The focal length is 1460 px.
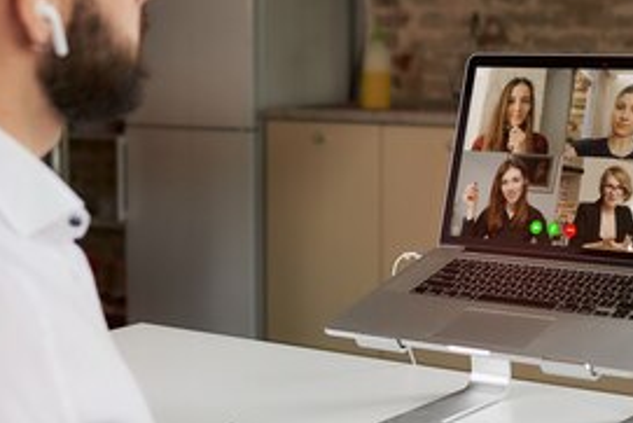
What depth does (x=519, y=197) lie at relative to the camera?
2.04 meters

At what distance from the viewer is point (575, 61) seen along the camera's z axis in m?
2.03

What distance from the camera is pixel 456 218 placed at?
2102mm

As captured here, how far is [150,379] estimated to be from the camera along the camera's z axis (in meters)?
2.11

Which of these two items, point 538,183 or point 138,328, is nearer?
point 538,183

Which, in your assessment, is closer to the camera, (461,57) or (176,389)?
(176,389)

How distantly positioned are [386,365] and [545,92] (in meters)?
0.48

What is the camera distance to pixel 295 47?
510cm

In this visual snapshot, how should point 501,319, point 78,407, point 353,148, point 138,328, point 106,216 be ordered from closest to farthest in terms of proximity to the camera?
point 78,407, point 501,319, point 138,328, point 353,148, point 106,216

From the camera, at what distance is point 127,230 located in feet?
17.7

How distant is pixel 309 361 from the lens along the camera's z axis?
7.31 ft

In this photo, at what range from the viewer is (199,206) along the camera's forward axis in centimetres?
512

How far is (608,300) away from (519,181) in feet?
0.79

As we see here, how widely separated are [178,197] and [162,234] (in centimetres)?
16

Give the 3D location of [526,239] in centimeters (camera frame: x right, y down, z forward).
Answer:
(29, 4, 204)

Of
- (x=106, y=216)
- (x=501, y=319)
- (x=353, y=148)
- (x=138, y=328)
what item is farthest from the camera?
(x=106, y=216)

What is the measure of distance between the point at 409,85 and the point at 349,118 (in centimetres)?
62

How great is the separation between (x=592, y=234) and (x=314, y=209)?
2.92 metres

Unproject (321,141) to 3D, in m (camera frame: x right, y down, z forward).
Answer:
(0.02, -0.23, 4.82)

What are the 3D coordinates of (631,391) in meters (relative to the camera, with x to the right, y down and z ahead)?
(0.89, 0.50, 4.13)

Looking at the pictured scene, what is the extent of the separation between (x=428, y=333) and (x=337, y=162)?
9.55ft

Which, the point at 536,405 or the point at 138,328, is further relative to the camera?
the point at 138,328

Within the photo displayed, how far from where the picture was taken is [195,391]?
2.05 metres
